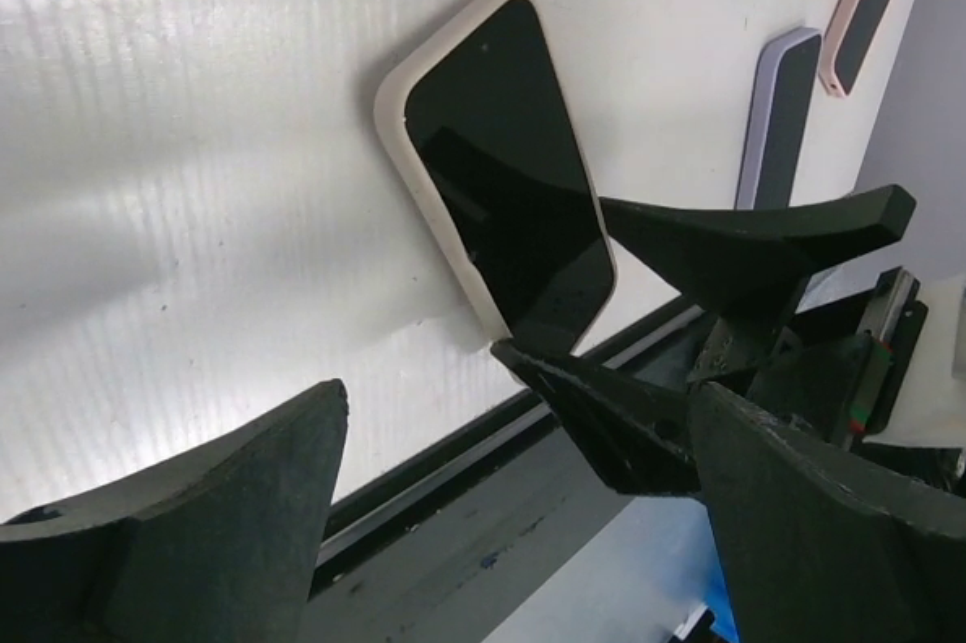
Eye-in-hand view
In the gripper's forward direction, the gap from the tips to the phone at (474, 127) measures 3.9 inches.
Measured sideways from the fingers, the position of the phone at (474, 127) is 0.6 inches to the left.
